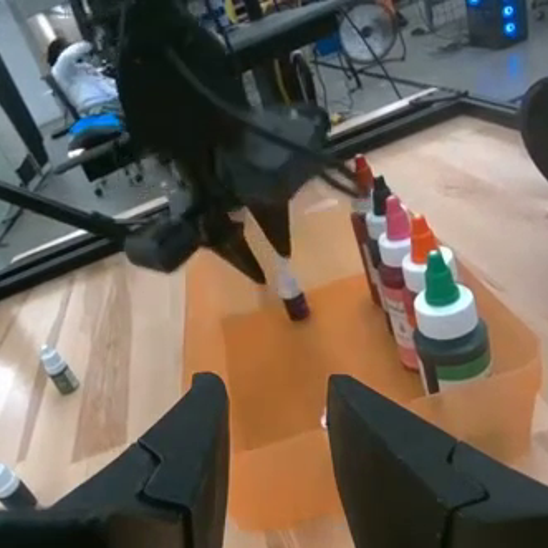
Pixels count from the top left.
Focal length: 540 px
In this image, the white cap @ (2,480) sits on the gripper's left.
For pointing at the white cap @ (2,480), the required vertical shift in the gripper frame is down.
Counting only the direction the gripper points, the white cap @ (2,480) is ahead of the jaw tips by 19.9 centimetres.
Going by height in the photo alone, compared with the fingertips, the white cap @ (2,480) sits lower.
